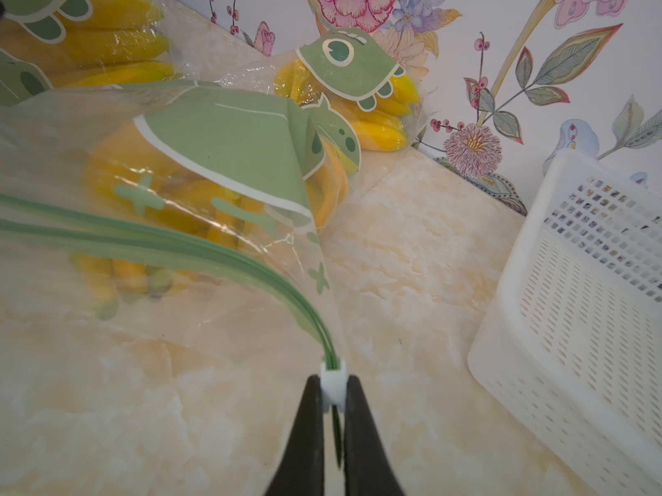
**What depth would a depth sensor at the camera report for the spot at 417,106?**
40.6 cm.

**What depth would a depth sensor at the camera report for the white zipper slider at 333,377?**
9.0 cm.

**What depth would a depth sensor at the camera report for the spot at 55,470?**
16.4 cm.

**What depth would a depth sensor at the camera report for the spot at 555,441?**
22.2 cm.

**What depth would a depth sensor at the camera report for the spot at 584,21?**
30.5 cm.

**What depth would a depth sensor at the camera report for the spot at 430,41?**
39.9 cm.

**Could you work out the distance between the spot at 55,470 and the white zipper slider at 333,377?**
18.7 cm.

**Compute the depth of the spot at 554,80 in camera coordinates.**
34.7 cm.

